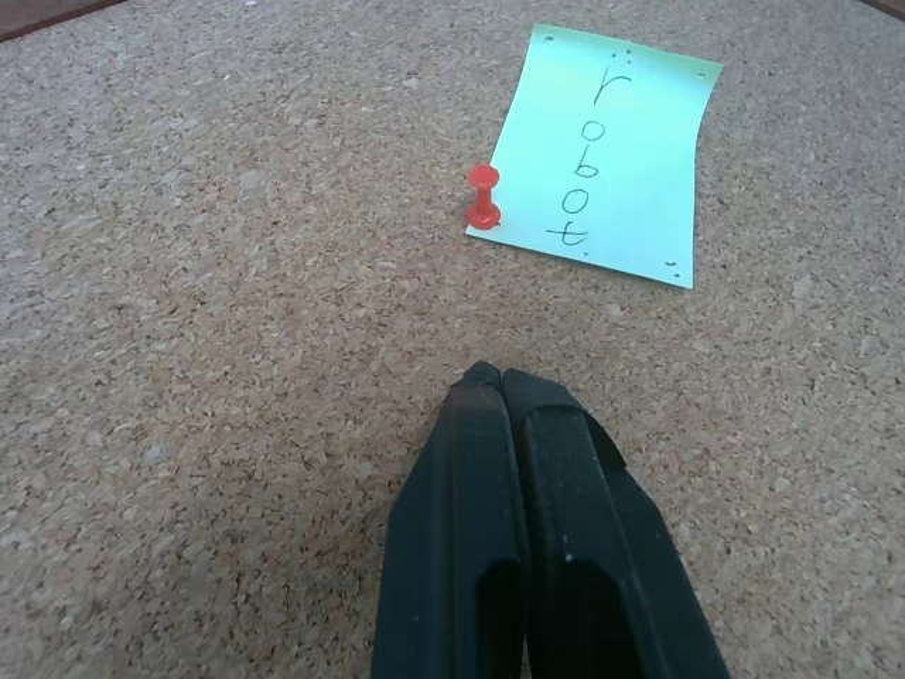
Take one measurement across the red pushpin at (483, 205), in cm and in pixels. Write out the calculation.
Real size ≈ 1.5 cm
Edge pixels: (483, 163), (483, 229)
Apparent size = 229 − 163 = 66 px
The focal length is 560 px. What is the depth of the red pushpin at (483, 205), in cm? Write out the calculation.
Distance = focal length × real size / apparent size = 560 × 1.5 / 66 = 12.7 cm
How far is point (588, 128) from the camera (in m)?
0.149
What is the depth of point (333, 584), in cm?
8.8
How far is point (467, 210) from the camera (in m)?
0.130
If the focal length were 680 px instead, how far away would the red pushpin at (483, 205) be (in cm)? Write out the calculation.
Distance = focal length × real size / apparent size = 680 × 1.5 / 66 = 15.5 cm
